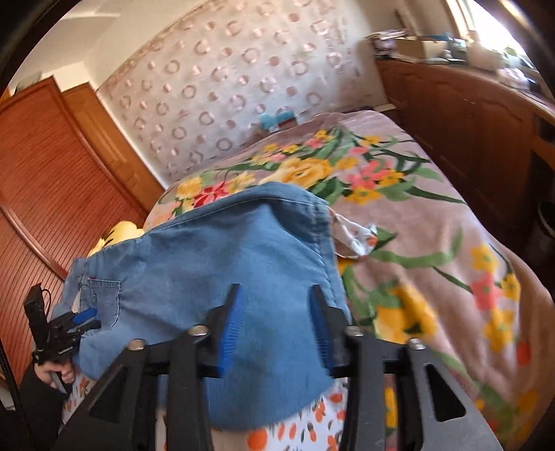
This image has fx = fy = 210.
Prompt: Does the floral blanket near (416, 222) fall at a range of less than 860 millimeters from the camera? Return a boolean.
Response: True

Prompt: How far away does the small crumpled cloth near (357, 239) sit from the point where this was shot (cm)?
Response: 42.3 centimeters.

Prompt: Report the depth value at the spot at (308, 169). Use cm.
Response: 72.7 centimeters.

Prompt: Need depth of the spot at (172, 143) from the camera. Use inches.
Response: 69.6 inches.

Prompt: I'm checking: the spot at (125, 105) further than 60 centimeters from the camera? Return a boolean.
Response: True

